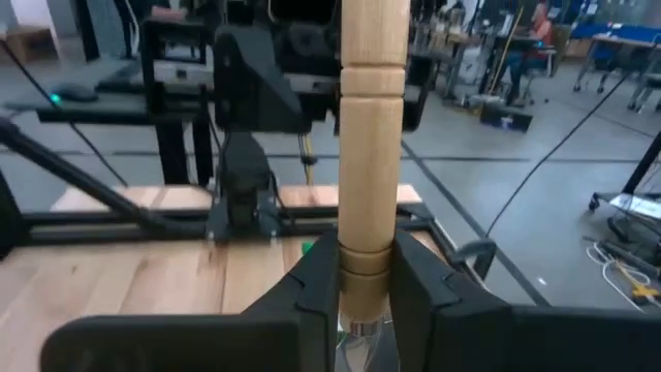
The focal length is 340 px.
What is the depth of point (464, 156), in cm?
325.3
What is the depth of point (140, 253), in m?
0.552
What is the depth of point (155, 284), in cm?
50.1
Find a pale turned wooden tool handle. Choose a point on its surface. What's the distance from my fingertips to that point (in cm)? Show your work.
Where the fingertips would meet: pixel (360, 244), depth: about 10.9 cm
Pale turned wooden tool handle: pixel (375, 19), depth: about 8.0 cm
Forward = object depth - fingertip depth = 8.0 - 10.9 = -2.9 cm
Right of the fingertips: about 0.1 cm
Down from the fingertips: about -5.9 cm
Distance = sqrt(forward^2 + right^2 + down^2) = sqrt((-2.9)^2 + 0.1^2 + (-5.9)^2) = 6.6 cm
